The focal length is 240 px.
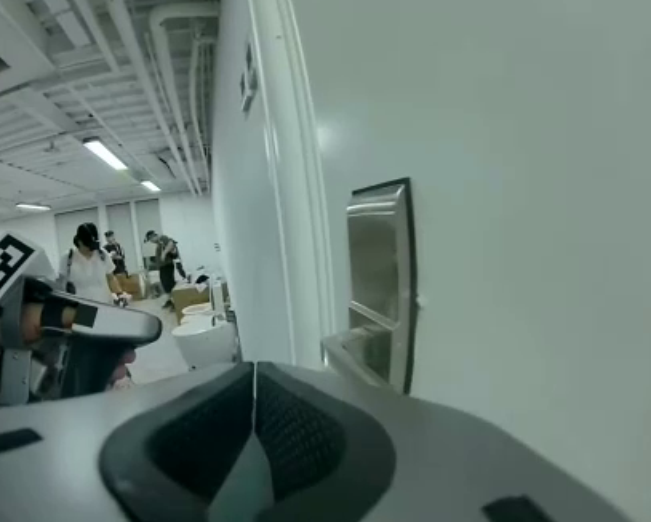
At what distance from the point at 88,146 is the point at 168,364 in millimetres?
2707

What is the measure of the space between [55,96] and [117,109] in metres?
0.67

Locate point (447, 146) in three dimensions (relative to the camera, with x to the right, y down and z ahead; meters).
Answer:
(0.077, -0.067, 0.139)

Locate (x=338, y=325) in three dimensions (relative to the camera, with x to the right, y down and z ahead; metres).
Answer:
(0.016, 0.076, 0.287)

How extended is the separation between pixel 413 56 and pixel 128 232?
396.7 centimetres

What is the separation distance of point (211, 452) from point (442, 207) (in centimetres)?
17.3

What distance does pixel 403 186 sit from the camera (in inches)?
6.71

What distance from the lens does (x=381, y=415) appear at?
0.07m

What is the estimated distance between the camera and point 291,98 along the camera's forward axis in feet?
0.93

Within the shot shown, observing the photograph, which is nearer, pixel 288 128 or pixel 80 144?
pixel 288 128

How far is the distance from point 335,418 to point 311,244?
10.00 inches

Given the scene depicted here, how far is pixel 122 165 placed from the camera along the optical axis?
88.45 inches

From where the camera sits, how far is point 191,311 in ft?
8.78

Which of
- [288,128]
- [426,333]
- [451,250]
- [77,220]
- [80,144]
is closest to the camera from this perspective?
[451,250]

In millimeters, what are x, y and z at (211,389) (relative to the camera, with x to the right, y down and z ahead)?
(-38, 47, 74)

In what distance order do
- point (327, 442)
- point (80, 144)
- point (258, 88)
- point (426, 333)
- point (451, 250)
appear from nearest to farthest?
1. point (327, 442)
2. point (451, 250)
3. point (426, 333)
4. point (258, 88)
5. point (80, 144)

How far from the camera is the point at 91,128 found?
163.5 cm

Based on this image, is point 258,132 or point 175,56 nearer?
point 258,132

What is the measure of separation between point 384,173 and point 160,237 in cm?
353.0

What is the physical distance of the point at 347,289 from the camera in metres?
0.26

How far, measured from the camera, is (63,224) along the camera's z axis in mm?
2270

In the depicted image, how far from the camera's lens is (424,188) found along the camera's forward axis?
0.16m

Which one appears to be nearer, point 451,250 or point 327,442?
point 327,442
